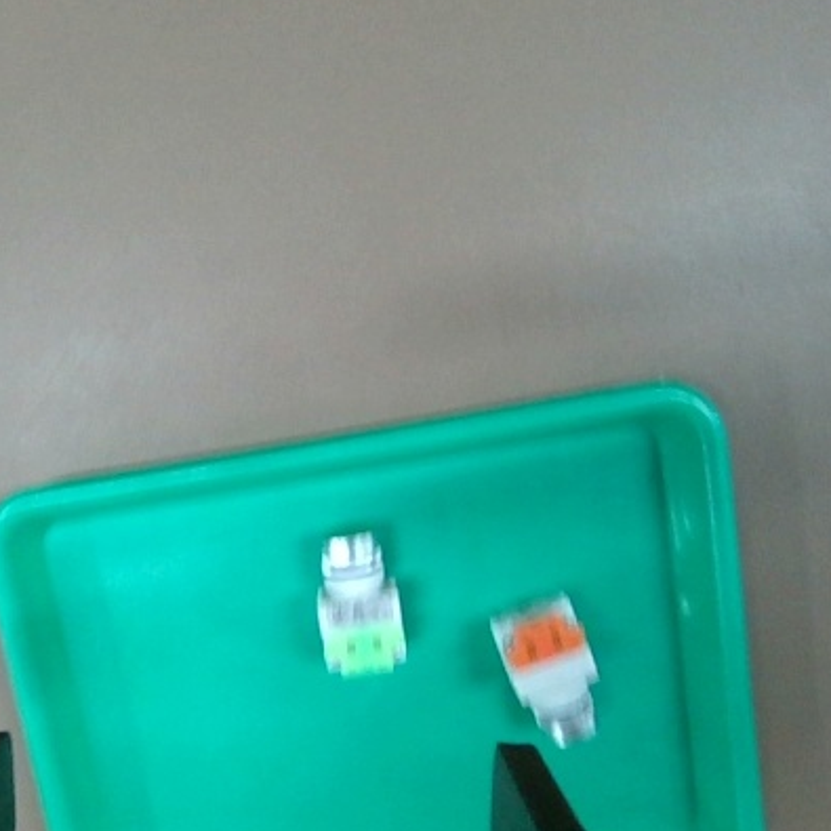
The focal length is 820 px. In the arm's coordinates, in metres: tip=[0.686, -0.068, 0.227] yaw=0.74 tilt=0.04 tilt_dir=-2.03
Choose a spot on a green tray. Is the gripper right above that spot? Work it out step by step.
Green tray: at (253, 806)
Spot straight below the gripper: (300, 561)
Error right in the picture: about -0.027 m
Error up in the picture: about -0.129 m
Picture right, in the arm's axes = (cos(yaw), sin(yaw)) = (cos(0.74), sin(0.74)) = (0.738, 0.674)
Picture up, in the arm's axes = (-sin(yaw), cos(yaw)) = (-0.674, 0.738)
Move = error right * picture right + error up * picture up = -0.027 * (0.738, 0.674) + (-0.129) * (-0.674, 0.738) = (0.067, -0.113) m
Goal = tip + move = (0.686, -0.068) + (0.067, -0.113) = (0.753, -0.181) m
Length of the move = sqrt(0.067^2 + (-0.113)^2) = 0.131 m
Lined up (within 0.02 m)? 0.131 >= 0.02, so no
